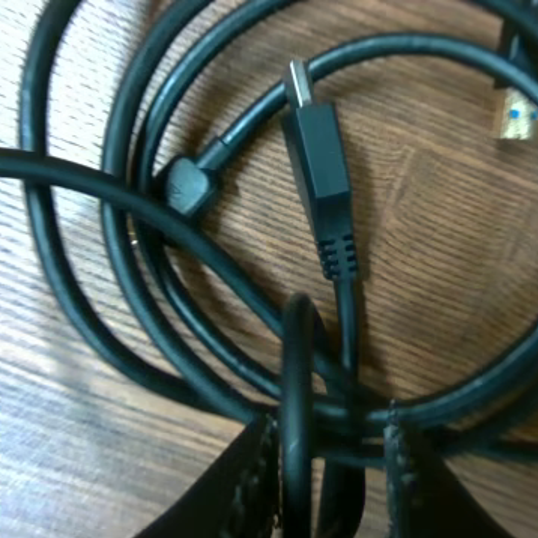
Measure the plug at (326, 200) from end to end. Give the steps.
Actual span ≈ 5.5 cm
Edges: (296, 60), (343, 279)
Span in the image = √((343 - 296)² + (279 - 60)²) = 224 px
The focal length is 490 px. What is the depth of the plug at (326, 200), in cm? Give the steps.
Depth = focal length · actual span / span in the image = 490 · 5.5 / 224 = 12.0 cm
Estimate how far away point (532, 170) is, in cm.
13.7
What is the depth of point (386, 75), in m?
0.13
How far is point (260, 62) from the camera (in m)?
0.13
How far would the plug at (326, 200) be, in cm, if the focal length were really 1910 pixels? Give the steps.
Depth = focal length · actual span / span in the image = 1910 · 5.5 / 224 = 46.9 cm
